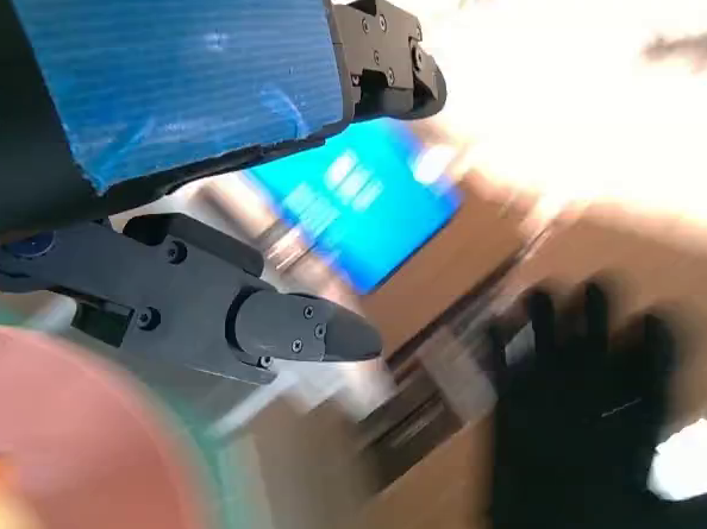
From the viewpoint of this photo, the surface at (x=99, y=390) is 30 cm away.
From the viewpoint of this photo, the surface at (x=331, y=167) is 97 cm away.
From the viewpoint of this photo, the surface at (x=314, y=216) is 100 cm away.
The camera is separated from the surface at (x=279, y=230) by 105 cm.
The range from the camera to the surface at (x=37, y=403) is 28 cm.
Of the surface at (x=44, y=447) and the surface at (x=271, y=246), the one sitting further away is the surface at (x=271, y=246).
